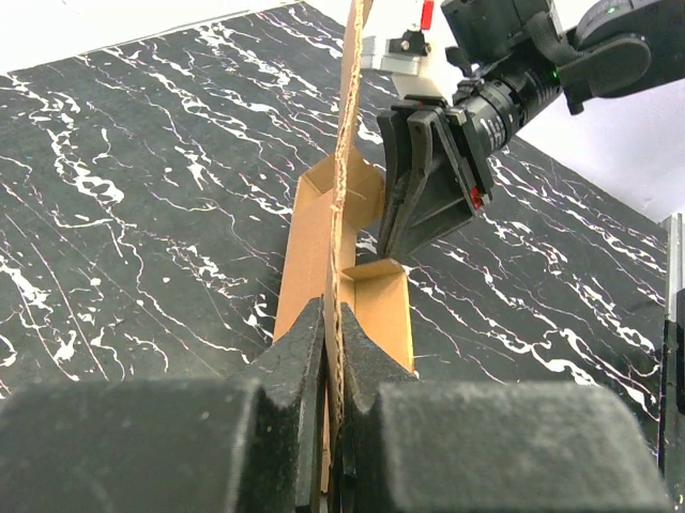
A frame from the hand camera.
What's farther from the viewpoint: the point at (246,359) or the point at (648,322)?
point at (648,322)

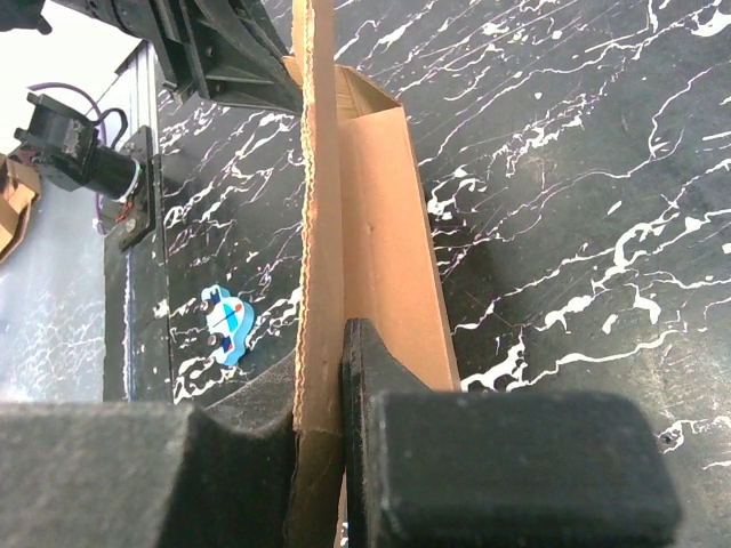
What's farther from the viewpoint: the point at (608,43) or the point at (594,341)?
point at (608,43)

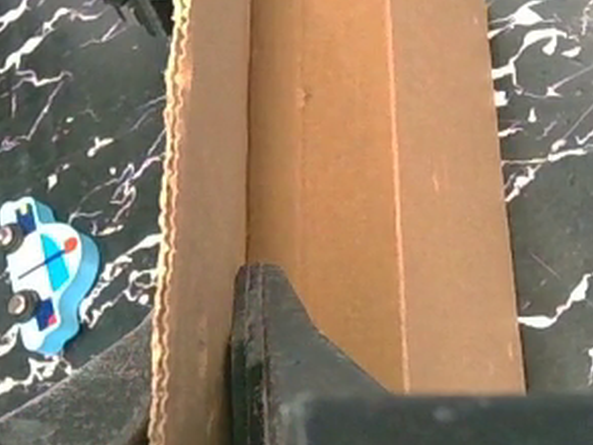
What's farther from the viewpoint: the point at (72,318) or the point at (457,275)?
point at (72,318)

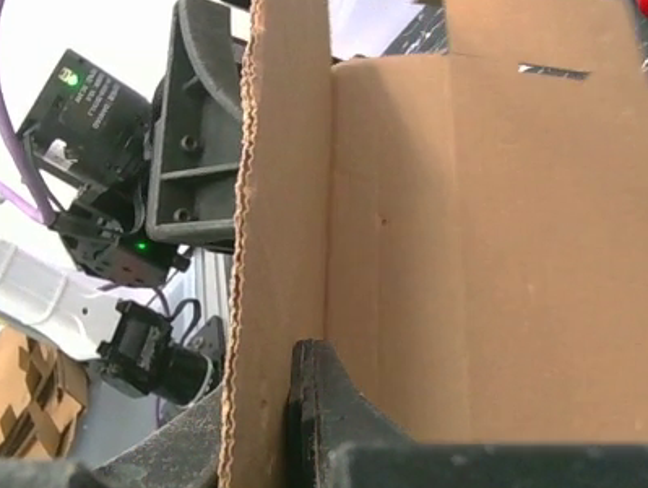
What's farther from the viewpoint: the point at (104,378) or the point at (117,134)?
point at (104,378)

